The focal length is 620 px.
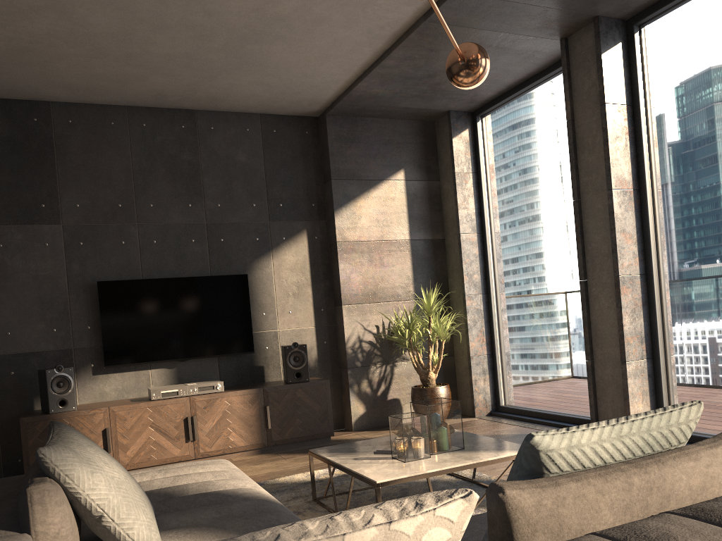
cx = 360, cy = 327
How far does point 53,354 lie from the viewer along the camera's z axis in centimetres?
507

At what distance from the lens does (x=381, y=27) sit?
169 inches

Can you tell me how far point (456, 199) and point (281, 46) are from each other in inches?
91.4

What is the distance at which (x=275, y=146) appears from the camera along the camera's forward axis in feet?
19.3

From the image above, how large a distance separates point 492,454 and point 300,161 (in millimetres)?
3817

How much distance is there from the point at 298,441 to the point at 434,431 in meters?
2.34

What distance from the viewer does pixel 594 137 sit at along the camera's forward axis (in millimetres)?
4460

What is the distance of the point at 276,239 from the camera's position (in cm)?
585

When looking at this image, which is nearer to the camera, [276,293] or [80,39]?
[80,39]

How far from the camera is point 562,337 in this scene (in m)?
5.31

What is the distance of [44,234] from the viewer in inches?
199

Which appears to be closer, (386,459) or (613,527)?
(613,527)

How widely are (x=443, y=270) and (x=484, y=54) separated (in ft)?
12.4

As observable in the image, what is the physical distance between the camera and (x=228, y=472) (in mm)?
3044

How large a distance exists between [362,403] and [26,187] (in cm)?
342

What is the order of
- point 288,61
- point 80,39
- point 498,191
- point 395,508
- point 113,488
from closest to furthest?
point 395,508 < point 113,488 < point 80,39 < point 288,61 < point 498,191

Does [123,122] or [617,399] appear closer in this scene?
[617,399]

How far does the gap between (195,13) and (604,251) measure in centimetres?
317

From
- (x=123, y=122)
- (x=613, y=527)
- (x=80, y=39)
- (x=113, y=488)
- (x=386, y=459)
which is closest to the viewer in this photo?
(x=613, y=527)

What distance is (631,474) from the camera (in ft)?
4.46

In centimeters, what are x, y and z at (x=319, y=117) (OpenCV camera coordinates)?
(-40, -203, 602)

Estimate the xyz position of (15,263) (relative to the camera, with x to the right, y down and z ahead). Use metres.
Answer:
(-2.76, -0.51, 4.97)

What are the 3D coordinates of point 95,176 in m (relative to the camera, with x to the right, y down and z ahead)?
(-2.23, -1.27, 5.23)
